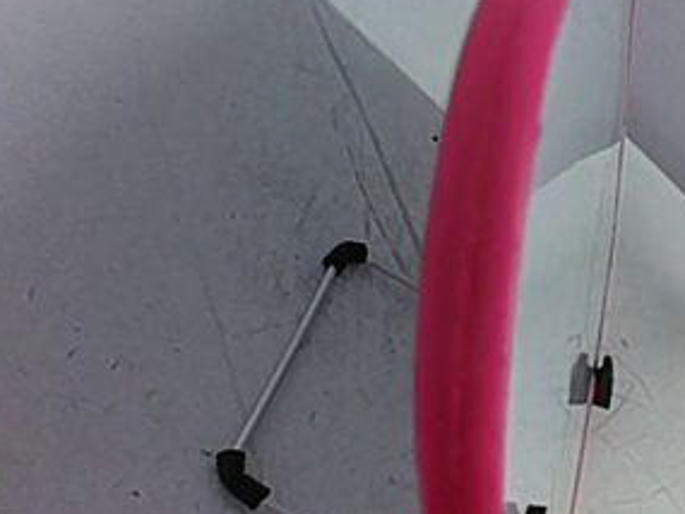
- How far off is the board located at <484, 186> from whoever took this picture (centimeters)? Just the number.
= 5.2
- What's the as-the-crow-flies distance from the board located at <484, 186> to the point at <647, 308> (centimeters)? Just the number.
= 52.5
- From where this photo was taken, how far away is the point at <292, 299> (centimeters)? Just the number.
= 39.0
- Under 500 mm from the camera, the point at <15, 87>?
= Yes.
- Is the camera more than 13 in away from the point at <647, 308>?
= Yes.
